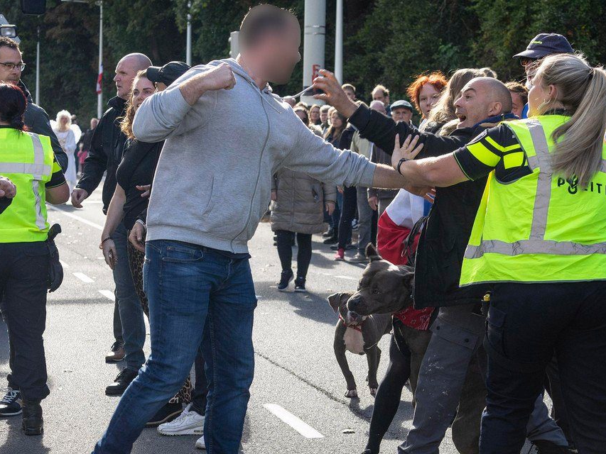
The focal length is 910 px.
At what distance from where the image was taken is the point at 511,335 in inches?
132

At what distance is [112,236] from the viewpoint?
19.3 ft

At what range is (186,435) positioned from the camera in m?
5.01

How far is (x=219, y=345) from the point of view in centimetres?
388

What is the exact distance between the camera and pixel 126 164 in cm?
522

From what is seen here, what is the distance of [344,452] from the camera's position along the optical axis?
4756 mm

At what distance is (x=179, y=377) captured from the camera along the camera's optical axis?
3.67m

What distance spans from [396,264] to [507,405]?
109cm

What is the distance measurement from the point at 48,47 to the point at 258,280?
155 ft

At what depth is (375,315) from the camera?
178 inches

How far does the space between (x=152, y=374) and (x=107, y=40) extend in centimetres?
4320

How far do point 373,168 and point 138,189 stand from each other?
165 cm

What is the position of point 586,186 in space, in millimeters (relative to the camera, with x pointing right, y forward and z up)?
(1048, 3337, 151)

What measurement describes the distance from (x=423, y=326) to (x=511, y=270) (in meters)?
0.89

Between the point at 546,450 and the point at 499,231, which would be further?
the point at 546,450

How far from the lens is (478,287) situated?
3.70m

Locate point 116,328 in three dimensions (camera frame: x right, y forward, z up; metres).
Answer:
(-1.40, 6.83, -0.76)

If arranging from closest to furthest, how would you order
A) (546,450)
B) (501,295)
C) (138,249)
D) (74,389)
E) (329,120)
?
(501,295)
(546,450)
(138,249)
(74,389)
(329,120)

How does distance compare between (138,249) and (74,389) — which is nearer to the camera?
(138,249)

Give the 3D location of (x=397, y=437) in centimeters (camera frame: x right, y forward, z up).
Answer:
(52, 500, -116)

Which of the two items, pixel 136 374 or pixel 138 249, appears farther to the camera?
pixel 136 374

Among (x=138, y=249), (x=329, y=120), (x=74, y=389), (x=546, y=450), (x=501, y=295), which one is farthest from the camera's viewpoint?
(x=329, y=120)

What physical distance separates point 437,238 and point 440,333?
0.43 m
